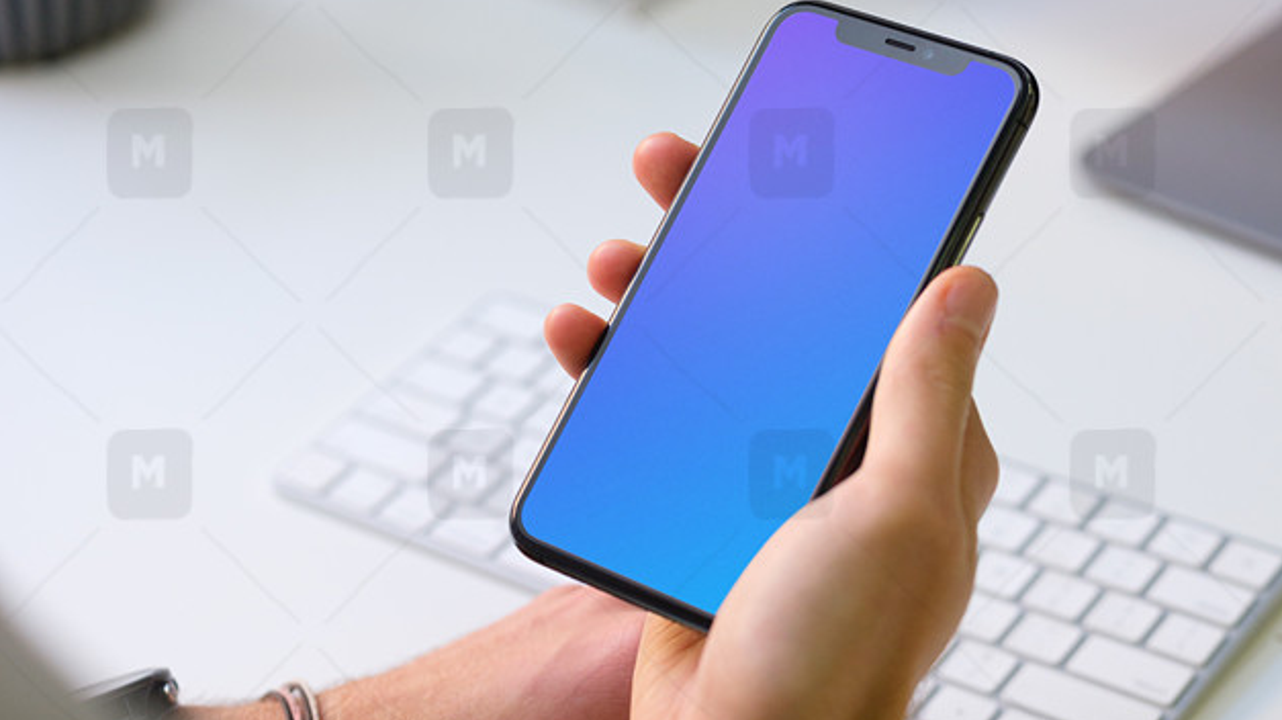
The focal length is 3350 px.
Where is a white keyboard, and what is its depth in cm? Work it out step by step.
Location: (1017, 645)
Endpoints: (342, 420), (1223, 663)
Span in the image = √((1223 - 342)² + (663 - 420)²) = 914 px
True span ≈ 23.6 cm
Distance = focal length · true span / span in the image = 3350 · 23.6 / 914 = 86.5 cm
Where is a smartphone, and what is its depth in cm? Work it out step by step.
Location: (771, 305)
Endpoints: (596, 583), (937, 35)
Span in the image = √((937 - 596)² + (583 - 35)²) = 645 px
True span ≈ 15.5 cm
Distance = focal length · true span / span in the image = 3350 · 15.5 / 645 = 80.5 cm
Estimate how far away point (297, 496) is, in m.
0.908
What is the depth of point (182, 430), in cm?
93.8
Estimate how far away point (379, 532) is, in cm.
90.0
